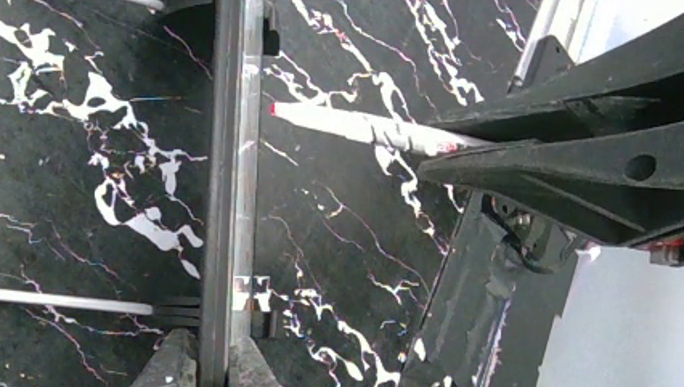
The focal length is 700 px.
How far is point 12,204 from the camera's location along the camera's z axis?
0.279 m

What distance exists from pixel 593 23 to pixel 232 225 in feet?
2.110

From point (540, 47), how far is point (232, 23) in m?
0.523

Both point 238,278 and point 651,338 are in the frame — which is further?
point 651,338

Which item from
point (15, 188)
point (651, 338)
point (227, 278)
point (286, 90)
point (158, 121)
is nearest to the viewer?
point (227, 278)

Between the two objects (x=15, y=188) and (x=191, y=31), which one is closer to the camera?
(x=15, y=188)

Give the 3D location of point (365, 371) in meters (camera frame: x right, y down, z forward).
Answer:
(0.013, 0.103, 0.403)

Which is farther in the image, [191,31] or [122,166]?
[191,31]

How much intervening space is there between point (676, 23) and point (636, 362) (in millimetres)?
474

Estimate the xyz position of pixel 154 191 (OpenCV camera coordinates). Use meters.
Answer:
(-0.092, -0.001, 0.332)

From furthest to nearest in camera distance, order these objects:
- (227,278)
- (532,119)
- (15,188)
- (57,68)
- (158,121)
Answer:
1. (158,121)
2. (57,68)
3. (15,188)
4. (532,119)
5. (227,278)

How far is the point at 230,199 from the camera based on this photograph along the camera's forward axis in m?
0.128

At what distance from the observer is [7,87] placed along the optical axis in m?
0.290

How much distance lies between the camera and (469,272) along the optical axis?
1.616 feet

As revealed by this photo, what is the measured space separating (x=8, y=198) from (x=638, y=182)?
23.4 cm

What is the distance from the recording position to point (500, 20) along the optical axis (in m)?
0.595

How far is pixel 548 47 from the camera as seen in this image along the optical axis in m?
0.621

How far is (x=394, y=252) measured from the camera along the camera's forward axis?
444 mm

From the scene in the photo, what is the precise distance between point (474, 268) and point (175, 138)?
0.796 feet

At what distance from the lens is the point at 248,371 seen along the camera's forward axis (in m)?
0.111

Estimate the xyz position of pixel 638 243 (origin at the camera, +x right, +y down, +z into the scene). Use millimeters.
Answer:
(105, 19, 271)

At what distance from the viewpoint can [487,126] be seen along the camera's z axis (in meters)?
0.267

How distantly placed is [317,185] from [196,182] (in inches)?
3.32
